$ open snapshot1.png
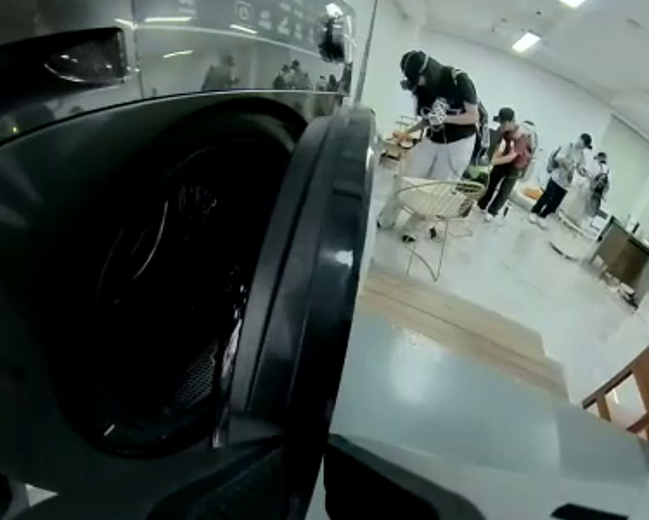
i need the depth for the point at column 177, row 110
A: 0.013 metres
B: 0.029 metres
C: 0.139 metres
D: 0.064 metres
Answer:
C
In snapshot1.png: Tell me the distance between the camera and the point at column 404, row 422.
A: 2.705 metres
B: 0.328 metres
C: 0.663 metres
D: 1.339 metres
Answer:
C
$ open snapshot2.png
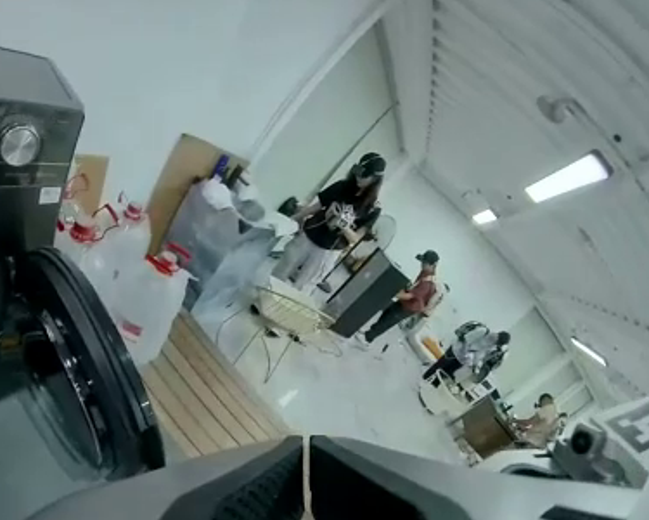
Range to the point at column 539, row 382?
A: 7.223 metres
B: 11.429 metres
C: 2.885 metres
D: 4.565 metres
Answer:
D
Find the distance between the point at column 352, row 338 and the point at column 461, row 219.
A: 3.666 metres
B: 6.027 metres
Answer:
A
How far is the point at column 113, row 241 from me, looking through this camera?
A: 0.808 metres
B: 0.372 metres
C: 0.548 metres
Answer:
A
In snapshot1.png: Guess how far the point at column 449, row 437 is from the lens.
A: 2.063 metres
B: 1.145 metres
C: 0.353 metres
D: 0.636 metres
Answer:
D
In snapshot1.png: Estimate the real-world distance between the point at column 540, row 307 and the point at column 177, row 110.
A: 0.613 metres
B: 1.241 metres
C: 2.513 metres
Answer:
C
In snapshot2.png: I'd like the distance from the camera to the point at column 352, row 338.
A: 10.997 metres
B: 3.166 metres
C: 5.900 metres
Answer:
B
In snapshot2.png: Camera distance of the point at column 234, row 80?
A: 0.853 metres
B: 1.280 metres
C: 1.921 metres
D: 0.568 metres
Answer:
B
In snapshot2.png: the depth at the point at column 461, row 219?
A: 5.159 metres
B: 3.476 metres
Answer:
A
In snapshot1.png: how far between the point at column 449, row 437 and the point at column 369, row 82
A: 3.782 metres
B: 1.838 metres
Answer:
A
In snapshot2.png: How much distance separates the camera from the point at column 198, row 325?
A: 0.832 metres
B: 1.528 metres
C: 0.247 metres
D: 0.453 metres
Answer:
B
